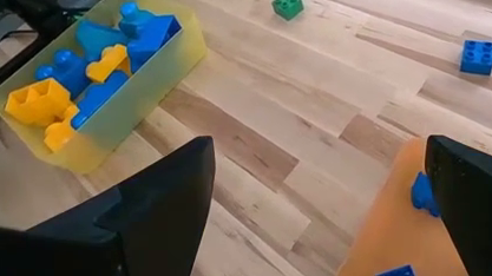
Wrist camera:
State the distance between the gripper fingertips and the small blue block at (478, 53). The separation between the fingertips and the small blue block at (478, 53) measures 37.6 centimetres.
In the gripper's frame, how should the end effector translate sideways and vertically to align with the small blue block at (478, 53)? The sideways and vertical offset from the gripper's axis to the small blue block at (478, 53) is 20.0 centimetres to the right and 5.9 centimetres down.
